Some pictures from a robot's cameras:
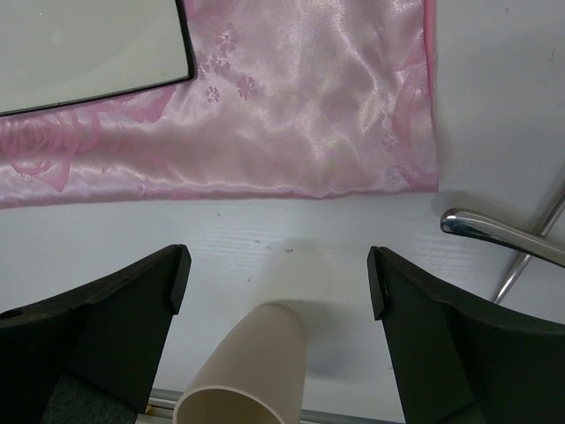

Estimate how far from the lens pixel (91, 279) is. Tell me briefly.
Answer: Roughly 13.0 inches from the viewpoint.
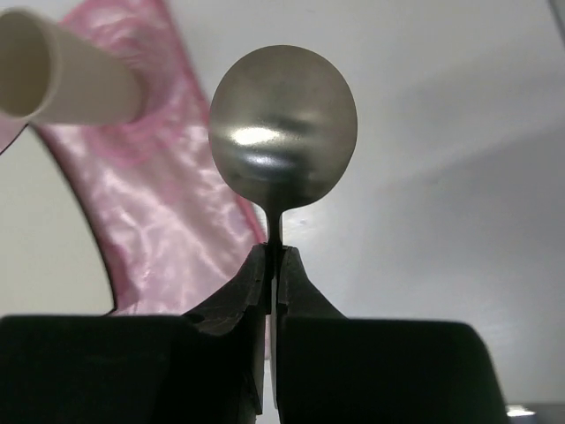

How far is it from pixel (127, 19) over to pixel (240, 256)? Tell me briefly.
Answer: Looks like 9.8 inches.
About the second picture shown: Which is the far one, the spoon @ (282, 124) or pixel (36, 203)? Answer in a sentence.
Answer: I'd go with pixel (36, 203).
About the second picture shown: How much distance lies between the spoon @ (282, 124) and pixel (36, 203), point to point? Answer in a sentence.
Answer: It comes to 14.8 inches.
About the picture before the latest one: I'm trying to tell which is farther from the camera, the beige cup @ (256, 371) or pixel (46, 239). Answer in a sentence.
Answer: Pixel (46, 239) is more distant.
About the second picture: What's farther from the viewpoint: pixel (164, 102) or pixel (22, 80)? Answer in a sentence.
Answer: Pixel (164, 102) sits farther back.
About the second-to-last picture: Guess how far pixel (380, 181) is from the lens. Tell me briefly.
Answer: 9.1 inches.
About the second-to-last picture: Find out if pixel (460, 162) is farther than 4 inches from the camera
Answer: yes
